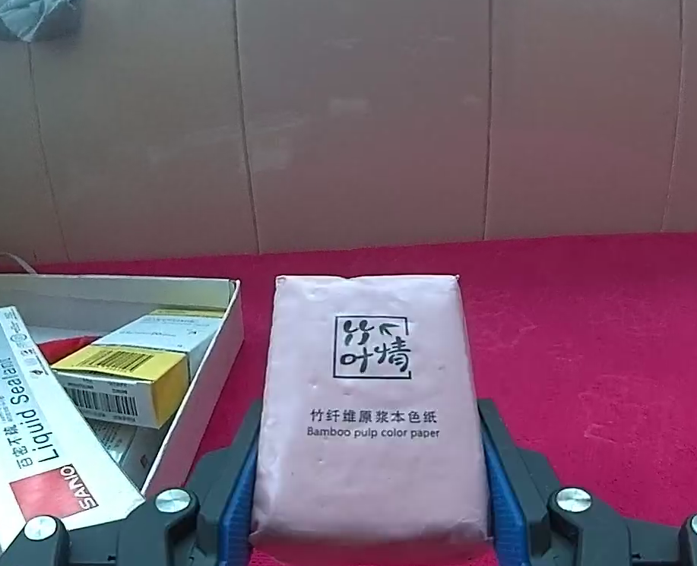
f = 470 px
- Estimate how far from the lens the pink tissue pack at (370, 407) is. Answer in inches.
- Approx. 3.5 inches.
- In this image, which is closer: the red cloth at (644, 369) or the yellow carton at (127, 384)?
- The yellow carton.
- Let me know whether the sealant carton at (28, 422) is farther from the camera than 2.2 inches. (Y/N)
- Y.
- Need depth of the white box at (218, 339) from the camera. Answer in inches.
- Approx. 8.5 inches.
